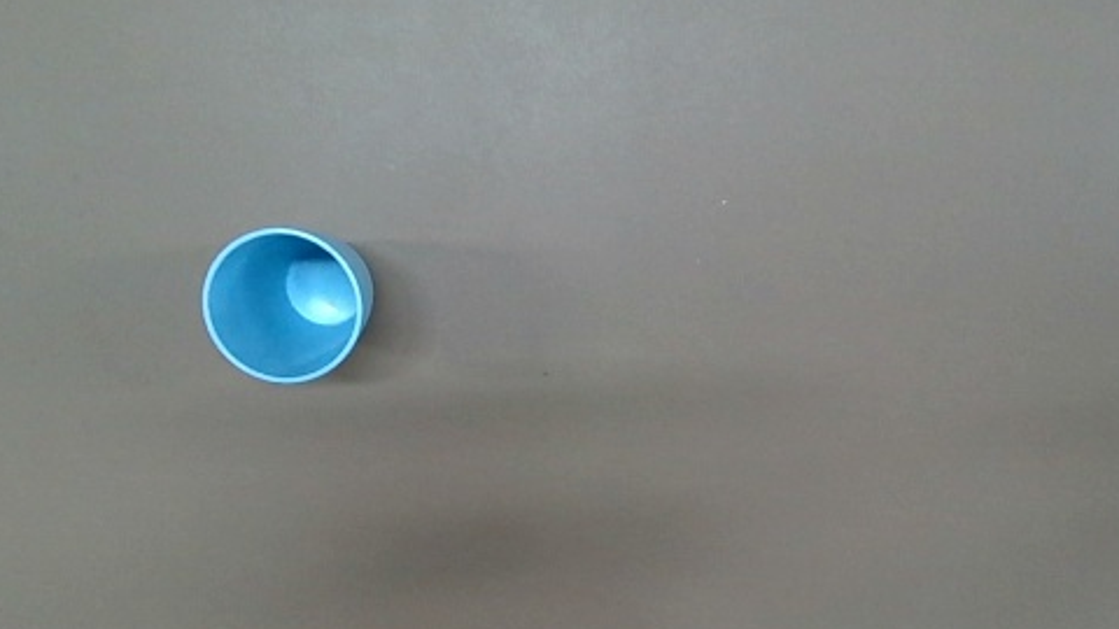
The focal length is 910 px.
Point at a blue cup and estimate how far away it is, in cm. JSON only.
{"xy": [287, 294], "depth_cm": 54.6}
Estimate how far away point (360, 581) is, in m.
0.603
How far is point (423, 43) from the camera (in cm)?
52.1
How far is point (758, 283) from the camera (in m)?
0.571
